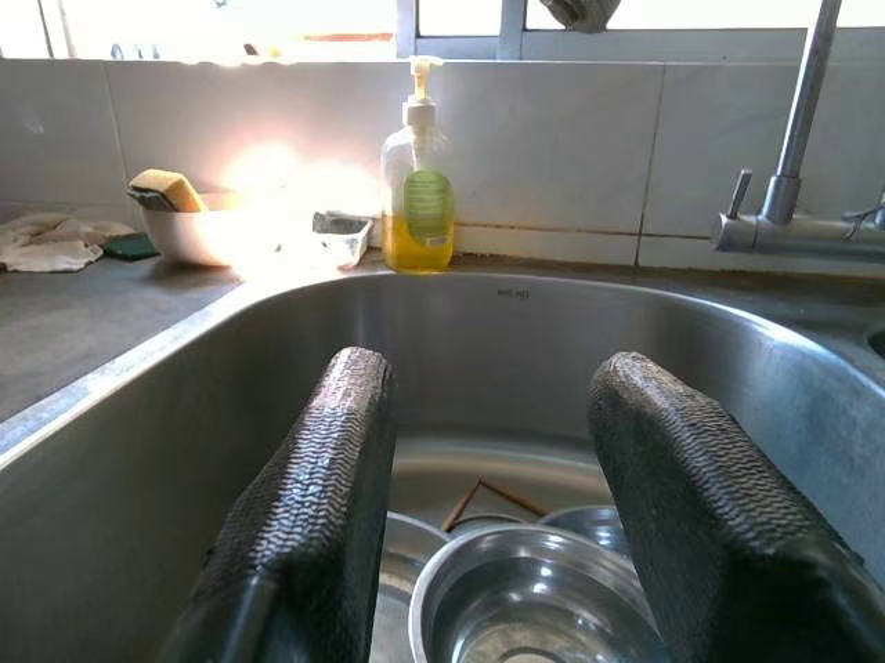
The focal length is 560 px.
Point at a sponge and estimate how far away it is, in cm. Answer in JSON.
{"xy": [158, 189], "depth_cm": 49.8}
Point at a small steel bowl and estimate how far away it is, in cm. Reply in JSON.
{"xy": [512, 593], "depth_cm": 36.0}
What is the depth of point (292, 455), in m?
0.066
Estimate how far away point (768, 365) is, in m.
0.429
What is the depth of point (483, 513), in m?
0.518
